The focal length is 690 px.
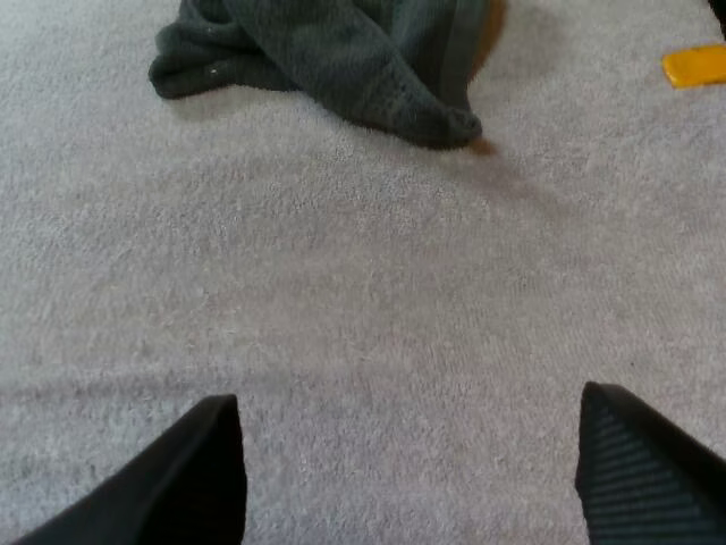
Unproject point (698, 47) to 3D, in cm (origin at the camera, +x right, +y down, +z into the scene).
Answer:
(17.6, -12.7, 37.3)

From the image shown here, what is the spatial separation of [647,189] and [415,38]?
150 millimetres

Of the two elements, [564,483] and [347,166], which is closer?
[564,483]

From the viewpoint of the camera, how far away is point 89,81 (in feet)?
1.366

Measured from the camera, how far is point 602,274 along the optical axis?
0.305 m

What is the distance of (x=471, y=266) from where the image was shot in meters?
0.322

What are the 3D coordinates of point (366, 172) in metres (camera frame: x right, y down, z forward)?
(-0.002, -0.060, 0.372)

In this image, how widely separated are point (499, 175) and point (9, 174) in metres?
0.265

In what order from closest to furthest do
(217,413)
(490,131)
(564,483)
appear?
1. (217,413)
2. (564,483)
3. (490,131)

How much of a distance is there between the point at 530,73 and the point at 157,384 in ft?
0.852

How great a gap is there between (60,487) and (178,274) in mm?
105

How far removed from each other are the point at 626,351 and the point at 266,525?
0.159 meters

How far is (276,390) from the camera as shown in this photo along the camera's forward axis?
305mm

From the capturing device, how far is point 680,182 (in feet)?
1.068

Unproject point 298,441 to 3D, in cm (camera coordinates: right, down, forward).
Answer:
(-3.0, 6.6, 28.8)

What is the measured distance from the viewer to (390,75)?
343 mm

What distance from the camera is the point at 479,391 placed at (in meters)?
0.284

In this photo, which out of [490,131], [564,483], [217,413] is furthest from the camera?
[490,131]

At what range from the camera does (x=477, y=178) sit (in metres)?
0.353

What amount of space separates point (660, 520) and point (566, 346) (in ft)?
0.672

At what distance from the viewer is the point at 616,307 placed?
0.964 ft

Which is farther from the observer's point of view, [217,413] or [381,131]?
[381,131]

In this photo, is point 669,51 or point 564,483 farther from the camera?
point 669,51
